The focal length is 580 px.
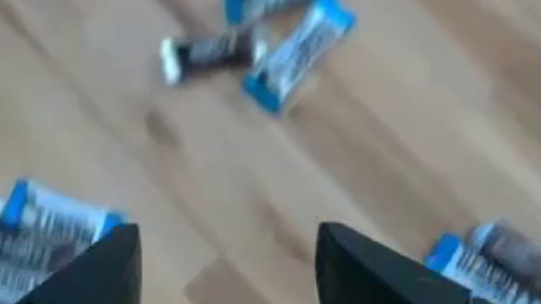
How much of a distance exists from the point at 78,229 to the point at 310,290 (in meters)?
0.17

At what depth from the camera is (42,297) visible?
0.234 feet

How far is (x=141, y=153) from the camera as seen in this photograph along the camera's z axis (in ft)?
1.42

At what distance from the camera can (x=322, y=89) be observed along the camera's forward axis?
1.419ft

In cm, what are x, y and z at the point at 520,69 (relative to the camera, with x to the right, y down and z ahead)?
(16.8, -5.7, 42.6)

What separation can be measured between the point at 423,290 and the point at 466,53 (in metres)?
0.38

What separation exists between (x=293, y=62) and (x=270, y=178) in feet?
0.28

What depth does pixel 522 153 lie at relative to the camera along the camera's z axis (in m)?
0.42

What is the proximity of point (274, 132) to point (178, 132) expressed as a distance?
0.233 feet

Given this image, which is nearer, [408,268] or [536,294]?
[408,268]

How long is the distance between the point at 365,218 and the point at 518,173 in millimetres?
104

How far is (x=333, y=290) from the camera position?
0.10 metres

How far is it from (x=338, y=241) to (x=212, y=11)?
37.2cm

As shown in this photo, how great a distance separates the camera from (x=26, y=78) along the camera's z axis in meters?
0.45

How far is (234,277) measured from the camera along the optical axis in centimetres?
41.7

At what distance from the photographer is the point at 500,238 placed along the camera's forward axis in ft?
1.31

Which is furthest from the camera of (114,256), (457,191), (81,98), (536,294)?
(81,98)

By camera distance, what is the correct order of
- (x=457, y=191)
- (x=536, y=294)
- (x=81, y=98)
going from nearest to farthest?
(x=536, y=294)
(x=457, y=191)
(x=81, y=98)

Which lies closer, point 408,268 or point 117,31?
point 408,268

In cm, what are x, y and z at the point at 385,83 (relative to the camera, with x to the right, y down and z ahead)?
(7.9, -4.9, 43.0)

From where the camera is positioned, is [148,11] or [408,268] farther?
[148,11]

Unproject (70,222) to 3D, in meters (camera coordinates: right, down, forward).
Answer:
(-0.150, 0.052, 0.421)

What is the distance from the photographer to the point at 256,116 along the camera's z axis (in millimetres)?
433
